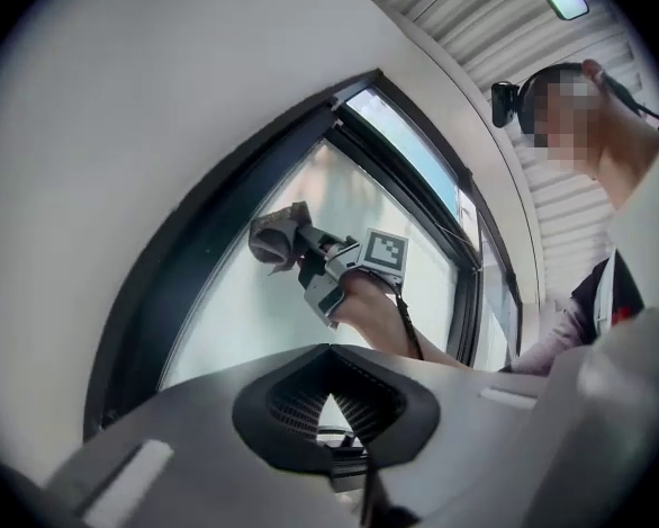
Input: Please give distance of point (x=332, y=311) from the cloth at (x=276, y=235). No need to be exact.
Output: roughly 15 cm
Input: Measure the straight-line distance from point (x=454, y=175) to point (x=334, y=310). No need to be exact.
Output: roughly 144 cm
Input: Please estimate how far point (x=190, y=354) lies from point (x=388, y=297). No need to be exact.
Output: roughly 35 cm
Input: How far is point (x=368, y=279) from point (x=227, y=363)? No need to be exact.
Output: roughly 29 cm
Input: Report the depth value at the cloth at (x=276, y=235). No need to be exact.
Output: roughly 26 cm
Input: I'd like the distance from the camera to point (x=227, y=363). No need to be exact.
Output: roughly 26 cm
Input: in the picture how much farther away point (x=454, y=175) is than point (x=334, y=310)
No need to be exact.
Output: roughly 80 cm
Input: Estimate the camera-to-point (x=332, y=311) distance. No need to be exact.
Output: roughly 24 cm
